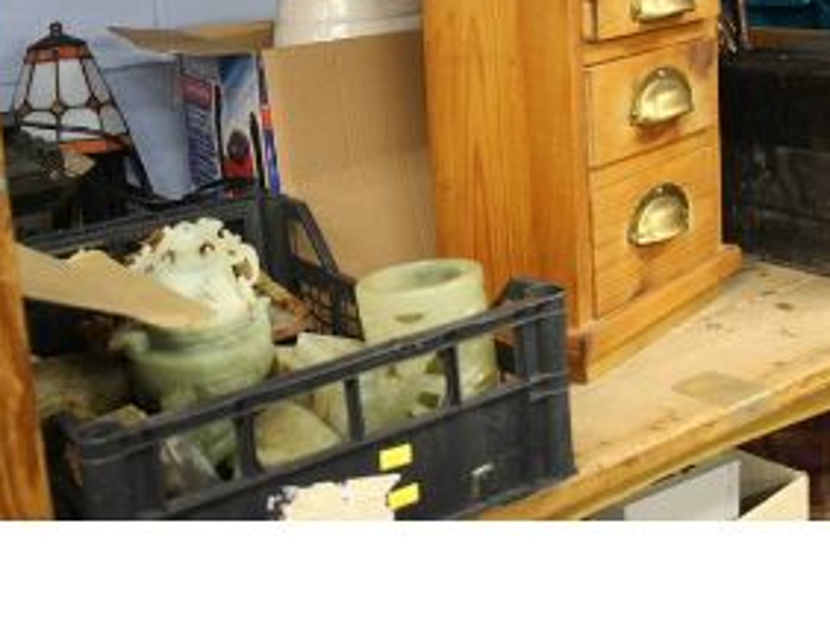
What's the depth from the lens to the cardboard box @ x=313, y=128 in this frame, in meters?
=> 2.00 meters
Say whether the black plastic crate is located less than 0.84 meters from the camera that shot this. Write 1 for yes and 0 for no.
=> 0
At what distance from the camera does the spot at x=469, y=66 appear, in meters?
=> 1.88 meters
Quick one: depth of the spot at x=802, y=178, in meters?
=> 2.10 meters
